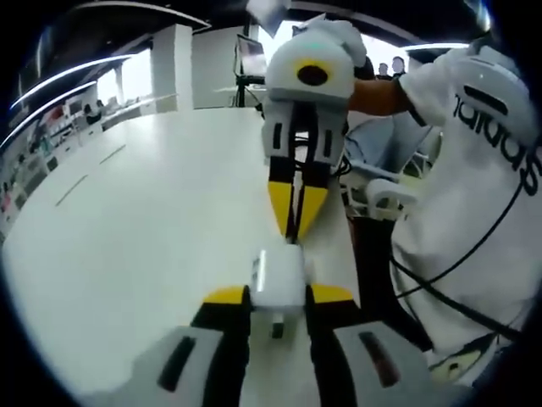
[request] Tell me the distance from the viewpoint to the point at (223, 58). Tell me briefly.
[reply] About 338.8 cm.
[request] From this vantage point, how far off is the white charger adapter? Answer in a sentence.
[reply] Its depth is about 9.9 cm.
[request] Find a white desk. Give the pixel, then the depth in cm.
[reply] (152, 220), 17.7 cm
